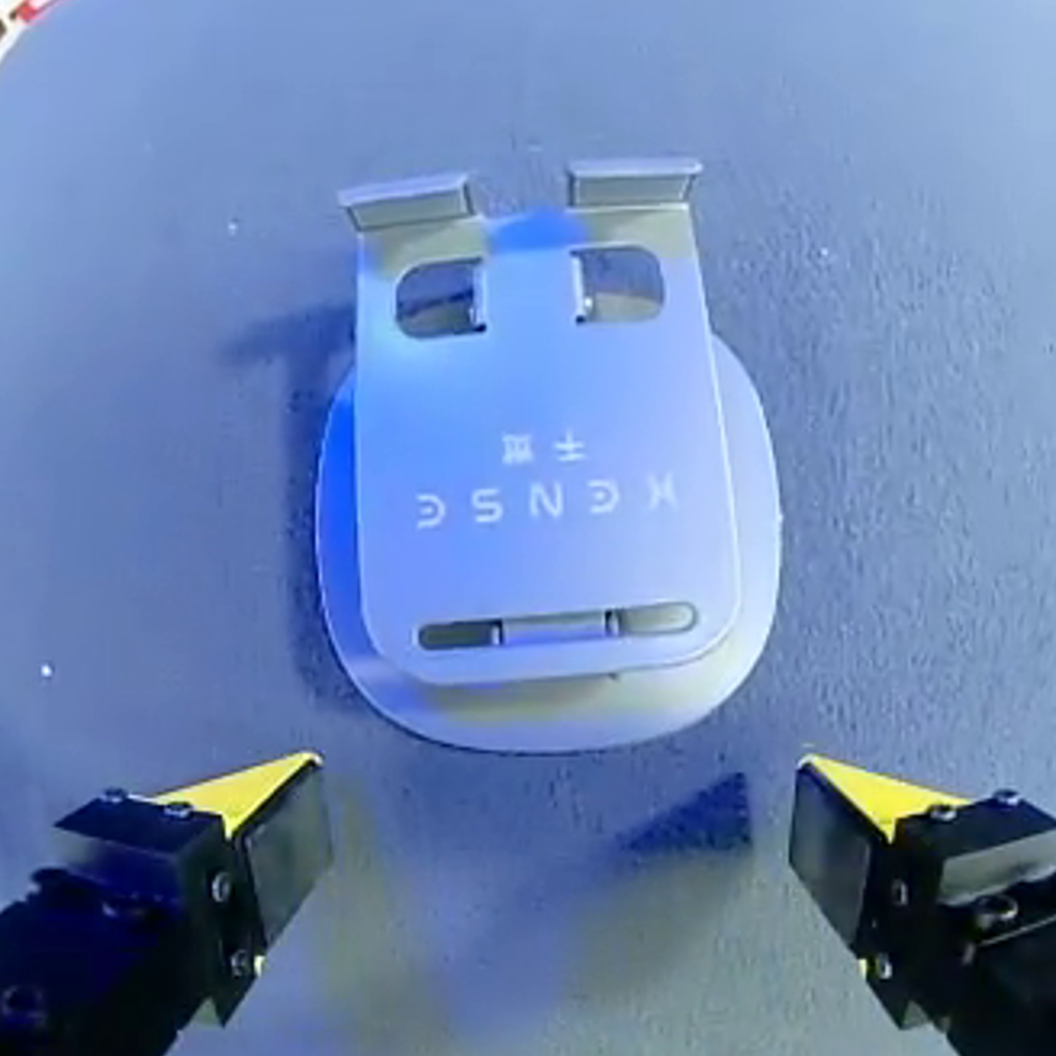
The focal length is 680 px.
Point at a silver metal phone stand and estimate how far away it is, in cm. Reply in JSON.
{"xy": [542, 481], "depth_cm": 10.2}
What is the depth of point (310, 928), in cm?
11.3
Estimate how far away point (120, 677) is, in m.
0.118
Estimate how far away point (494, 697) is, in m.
0.116
